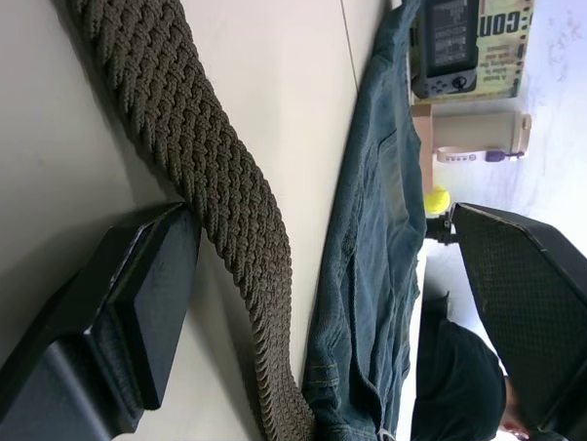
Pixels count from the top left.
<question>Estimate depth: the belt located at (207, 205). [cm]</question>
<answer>approximately 8.3 cm</answer>
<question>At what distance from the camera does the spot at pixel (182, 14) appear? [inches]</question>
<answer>approximately 2.8 in</answer>
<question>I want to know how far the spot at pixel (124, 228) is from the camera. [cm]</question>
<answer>approximately 6.7 cm</answer>
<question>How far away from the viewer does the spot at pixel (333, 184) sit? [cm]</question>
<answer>approximately 20.3 cm</answer>
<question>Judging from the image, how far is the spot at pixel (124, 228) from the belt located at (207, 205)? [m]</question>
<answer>approximately 0.019 m</answer>
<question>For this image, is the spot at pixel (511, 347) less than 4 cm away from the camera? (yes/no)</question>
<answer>no</answer>
